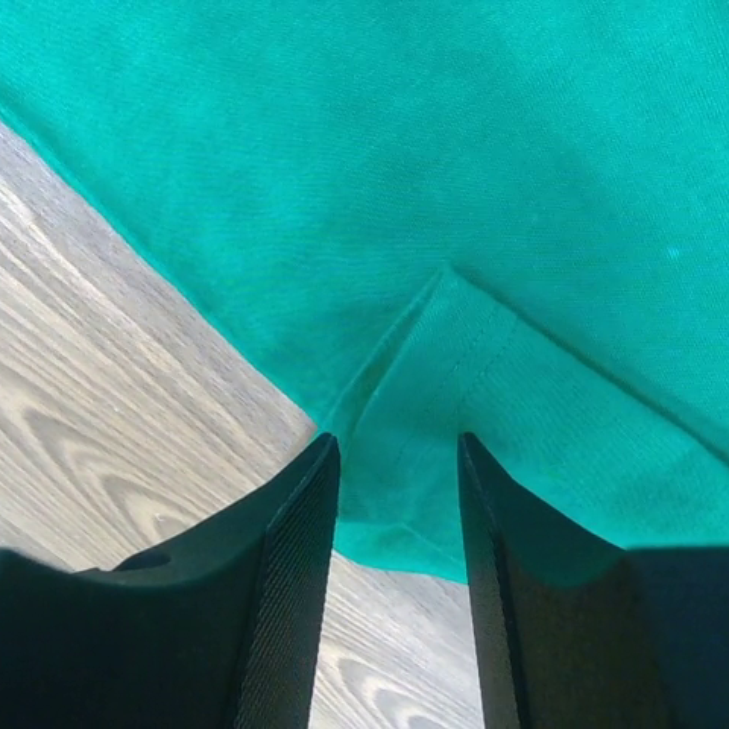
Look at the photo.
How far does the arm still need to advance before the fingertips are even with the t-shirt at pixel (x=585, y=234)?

3.5 centimetres.

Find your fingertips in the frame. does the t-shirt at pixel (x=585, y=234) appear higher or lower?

Higher.

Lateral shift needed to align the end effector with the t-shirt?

4.5 centimetres right.

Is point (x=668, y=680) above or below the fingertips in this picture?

Below.

